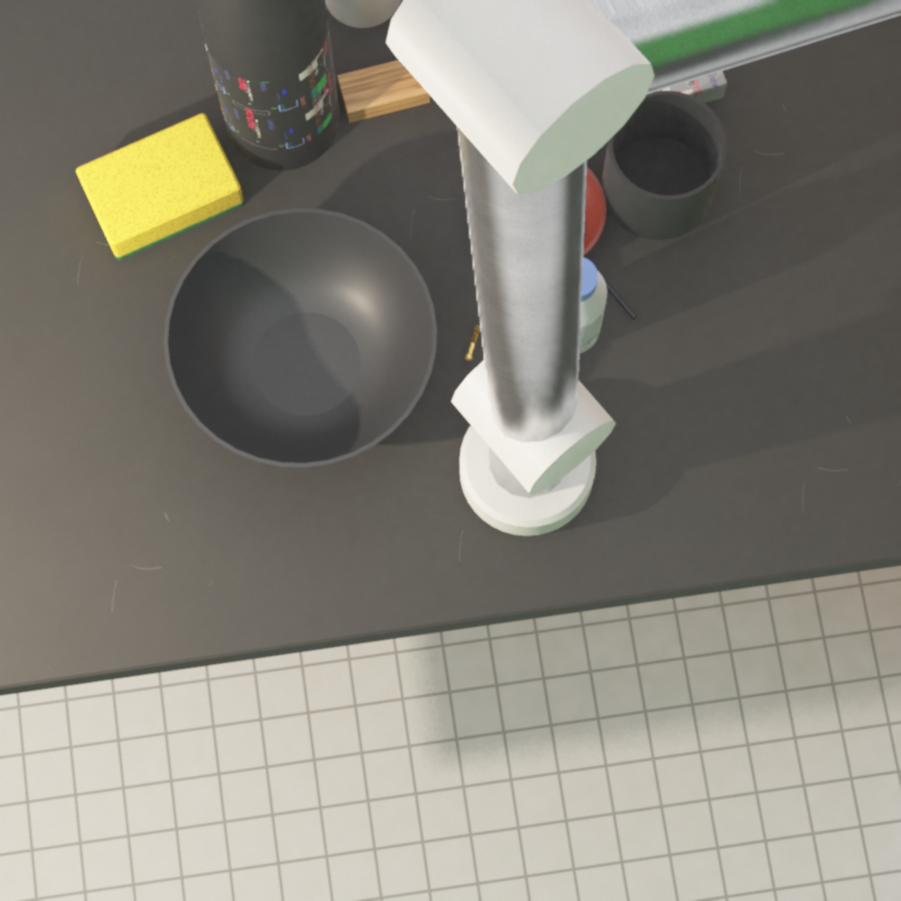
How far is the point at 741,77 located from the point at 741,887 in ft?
3.05

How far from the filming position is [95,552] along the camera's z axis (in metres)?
1.56

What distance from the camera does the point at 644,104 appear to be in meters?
1.58

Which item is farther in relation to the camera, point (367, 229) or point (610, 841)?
point (610, 841)

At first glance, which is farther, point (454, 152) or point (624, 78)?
point (454, 152)

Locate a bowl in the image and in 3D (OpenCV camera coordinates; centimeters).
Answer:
[300,337], at (-11.2, -8.5, 160.4)

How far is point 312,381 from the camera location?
1594mm

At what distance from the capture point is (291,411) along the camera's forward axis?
5.211 feet

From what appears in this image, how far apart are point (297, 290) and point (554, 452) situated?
1.015ft

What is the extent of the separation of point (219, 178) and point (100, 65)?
0.501 ft

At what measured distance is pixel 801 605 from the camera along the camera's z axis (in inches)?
90.50

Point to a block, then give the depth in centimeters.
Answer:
(380, 90), 164.3 centimeters

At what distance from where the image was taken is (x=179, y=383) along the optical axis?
5.035 feet

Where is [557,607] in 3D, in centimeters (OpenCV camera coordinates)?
(7.7, 11.4, 155.3)

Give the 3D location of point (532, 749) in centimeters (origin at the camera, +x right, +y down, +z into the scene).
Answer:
(8.7, 31.5, 225.8)

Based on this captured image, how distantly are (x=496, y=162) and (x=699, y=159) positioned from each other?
0.81m

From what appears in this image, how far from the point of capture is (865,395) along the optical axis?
5.229 feet

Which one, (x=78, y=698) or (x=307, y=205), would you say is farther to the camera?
(x=78, y=698)

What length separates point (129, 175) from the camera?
1.61m
